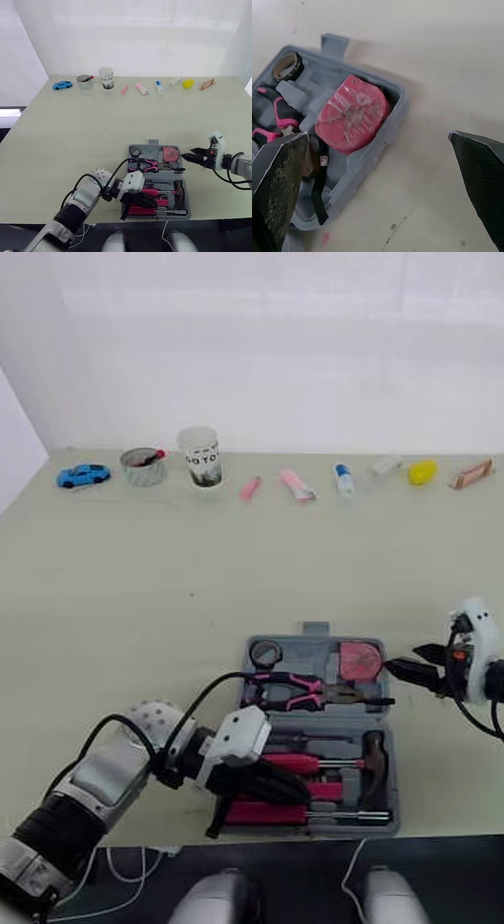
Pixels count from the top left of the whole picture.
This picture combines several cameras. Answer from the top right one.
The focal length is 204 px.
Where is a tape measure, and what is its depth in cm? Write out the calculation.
Position in the image: (351, 113)
Endpoints: (332, 147), (372, 84)
Apparent size = sqrt((372 - 332)^2 + (147 - 84)^2) = 75 px
Actual size: about 5.7 cm
Depth = focal length * actual size / apparent size = 204 * 5.7 / 75 = 15.5 cm
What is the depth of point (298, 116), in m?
0.196
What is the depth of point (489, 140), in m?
0.078
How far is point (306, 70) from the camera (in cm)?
22.2
